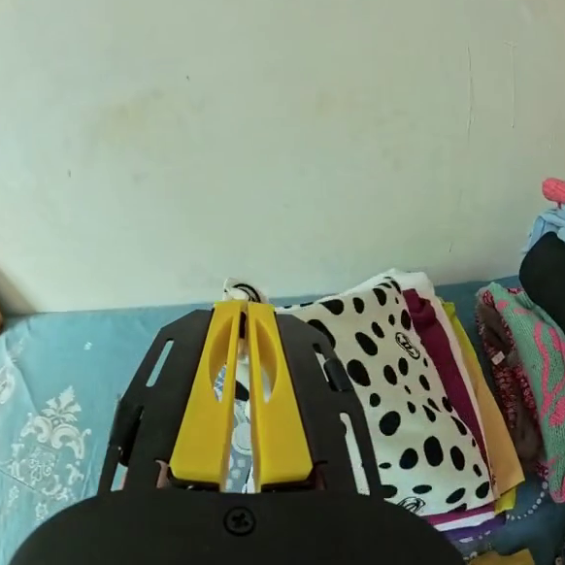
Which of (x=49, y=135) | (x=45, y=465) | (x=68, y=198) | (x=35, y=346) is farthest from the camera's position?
(x=35, y=346)

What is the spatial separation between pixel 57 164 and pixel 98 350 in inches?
19.33

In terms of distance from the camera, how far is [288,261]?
2.105ft

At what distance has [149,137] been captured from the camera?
453 mm

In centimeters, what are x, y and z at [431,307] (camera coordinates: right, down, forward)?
(24.9, 3.6, 41.9)

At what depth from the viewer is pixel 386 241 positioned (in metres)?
0.606

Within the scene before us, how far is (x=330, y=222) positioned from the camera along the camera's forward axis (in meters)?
0.581

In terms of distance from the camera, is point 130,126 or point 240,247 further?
point 240,247

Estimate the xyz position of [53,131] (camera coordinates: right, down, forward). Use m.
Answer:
(-0.483, -0.355, 0.410)

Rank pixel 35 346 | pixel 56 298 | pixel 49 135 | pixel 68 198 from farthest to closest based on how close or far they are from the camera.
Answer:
pixel 56 298 > pixel 35 346 > pixel 68 198 > pixel 49 135

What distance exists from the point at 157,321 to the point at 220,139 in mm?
477

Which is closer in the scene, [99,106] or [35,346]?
[99,106]

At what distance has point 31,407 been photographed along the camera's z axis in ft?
1.500

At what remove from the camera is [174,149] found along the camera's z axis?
0.473 meters

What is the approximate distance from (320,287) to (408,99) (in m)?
0.464

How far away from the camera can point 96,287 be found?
69.2 centimetres

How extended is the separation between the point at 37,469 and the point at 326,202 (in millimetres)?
869

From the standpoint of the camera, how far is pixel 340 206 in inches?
21.89

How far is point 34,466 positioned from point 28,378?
307 millimetres

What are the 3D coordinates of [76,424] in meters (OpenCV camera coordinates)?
(-0.455, 0.314, 0.434)

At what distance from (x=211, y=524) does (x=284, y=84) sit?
1.771 ft

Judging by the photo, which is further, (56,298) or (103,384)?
(56,298)

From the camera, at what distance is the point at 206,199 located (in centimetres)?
54.3
